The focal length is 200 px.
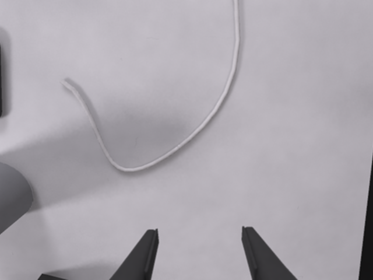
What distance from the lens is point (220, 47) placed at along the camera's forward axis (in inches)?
6.89

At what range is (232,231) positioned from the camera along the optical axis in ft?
0.763

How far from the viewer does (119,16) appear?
170mm

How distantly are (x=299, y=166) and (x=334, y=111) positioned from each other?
6.4 cm

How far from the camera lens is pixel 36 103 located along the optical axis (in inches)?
7.57

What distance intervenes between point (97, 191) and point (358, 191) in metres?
0.285

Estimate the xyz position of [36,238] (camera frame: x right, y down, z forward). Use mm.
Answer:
(-165, 109, 237)

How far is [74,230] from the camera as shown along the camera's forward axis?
0.233 m

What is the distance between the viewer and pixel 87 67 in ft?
0.598

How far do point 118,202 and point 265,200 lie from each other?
159 millimetres

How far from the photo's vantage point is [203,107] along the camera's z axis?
0.626 ft

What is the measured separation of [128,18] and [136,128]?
0.304 feet

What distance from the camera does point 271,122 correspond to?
0.194m

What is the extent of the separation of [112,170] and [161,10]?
0.153 m

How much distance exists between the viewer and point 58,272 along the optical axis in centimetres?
25.1

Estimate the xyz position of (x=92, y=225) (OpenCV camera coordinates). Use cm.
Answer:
(-10.2, 9.4, 23.1)

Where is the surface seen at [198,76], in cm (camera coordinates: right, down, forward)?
(1.2, -5.8, 18.2)

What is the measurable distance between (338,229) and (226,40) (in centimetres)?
25.0
